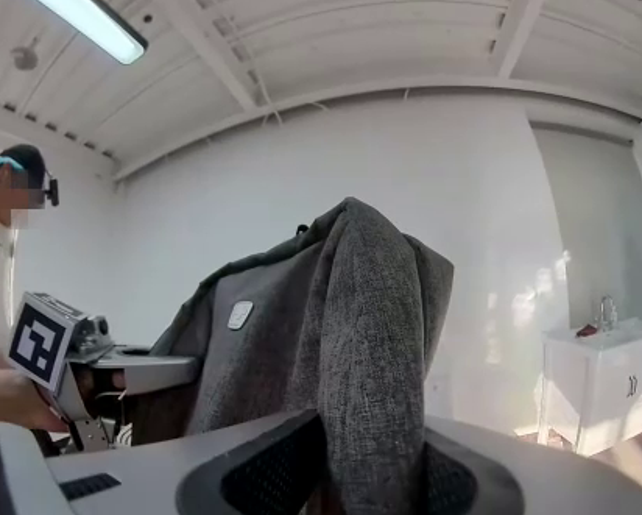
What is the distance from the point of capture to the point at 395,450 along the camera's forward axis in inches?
2.56

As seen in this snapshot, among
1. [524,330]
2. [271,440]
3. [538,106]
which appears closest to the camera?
[271,440]

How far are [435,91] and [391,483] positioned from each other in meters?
2.111

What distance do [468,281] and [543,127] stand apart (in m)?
1.408

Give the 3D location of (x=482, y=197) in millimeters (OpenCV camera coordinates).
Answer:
(984, -405, 1271)

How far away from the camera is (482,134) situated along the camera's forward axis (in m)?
1.336

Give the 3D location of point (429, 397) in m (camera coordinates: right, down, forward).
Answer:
(0.518, 0.669, 0.940)

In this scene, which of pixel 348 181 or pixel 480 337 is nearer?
pixel 480 337

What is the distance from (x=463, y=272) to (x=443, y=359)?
0.553 meters

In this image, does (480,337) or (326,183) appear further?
(326,183)

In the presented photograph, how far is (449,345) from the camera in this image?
118.2cm

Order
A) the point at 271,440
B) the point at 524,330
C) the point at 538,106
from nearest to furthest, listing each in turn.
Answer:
1. the point at 271,440
2. the point at 524,330
3. the point at 538,106

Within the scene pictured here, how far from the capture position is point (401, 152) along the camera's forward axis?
1.480 meters

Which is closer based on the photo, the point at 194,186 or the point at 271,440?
the point at 271,440

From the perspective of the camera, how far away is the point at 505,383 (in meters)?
1.032

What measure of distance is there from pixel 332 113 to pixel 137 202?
2094 millimetres

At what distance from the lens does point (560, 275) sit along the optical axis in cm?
103.8

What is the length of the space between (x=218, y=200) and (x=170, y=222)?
56.0 cm

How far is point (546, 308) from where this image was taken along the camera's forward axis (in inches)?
40.73

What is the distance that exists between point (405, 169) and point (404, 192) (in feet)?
0.552

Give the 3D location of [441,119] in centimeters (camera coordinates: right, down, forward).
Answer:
(80.5, -99.2, 143.8)

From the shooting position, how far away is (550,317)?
1.013 meters

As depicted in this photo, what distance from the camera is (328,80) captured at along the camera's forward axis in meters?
1.623
